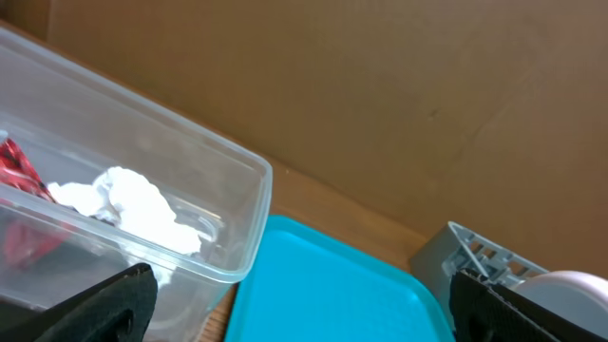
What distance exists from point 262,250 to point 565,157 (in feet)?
2.063

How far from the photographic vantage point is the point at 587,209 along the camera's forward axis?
66.0 centimetres

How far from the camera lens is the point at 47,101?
0.314 metres

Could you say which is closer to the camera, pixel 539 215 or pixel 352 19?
pixel 352 19

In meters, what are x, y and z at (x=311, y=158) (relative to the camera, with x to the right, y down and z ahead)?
(0.012, -0.028, 0.628)

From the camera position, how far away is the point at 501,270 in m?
0.577

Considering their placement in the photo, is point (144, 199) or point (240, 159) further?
point (240, 159)

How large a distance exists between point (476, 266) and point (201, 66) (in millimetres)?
560

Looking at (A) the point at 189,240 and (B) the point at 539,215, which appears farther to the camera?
(B) the point at 539,215

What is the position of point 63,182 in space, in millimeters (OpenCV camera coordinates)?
(-247, 11, 312)

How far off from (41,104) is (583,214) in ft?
3.152

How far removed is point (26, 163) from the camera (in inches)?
10.33

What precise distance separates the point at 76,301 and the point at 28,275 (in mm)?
214

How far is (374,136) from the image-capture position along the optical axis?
601mm

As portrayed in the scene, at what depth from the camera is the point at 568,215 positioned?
667mm

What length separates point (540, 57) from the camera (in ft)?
1.733

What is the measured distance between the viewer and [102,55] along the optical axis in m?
0.566
